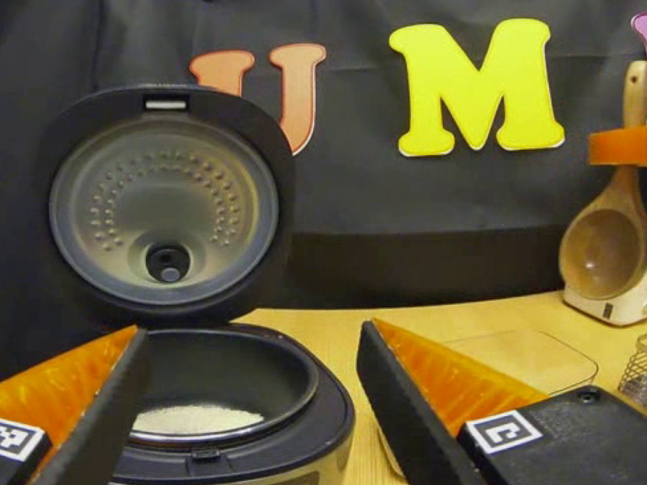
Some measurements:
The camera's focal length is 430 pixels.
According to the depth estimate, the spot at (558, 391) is seventeen inches from the camera.
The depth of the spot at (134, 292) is fourteen inches.
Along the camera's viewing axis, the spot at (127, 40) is thirty-two inches out.
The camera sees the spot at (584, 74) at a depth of twenty-four inches.
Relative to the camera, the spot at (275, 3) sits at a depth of thirty inches.
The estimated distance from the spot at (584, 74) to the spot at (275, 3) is twenty-six inches.
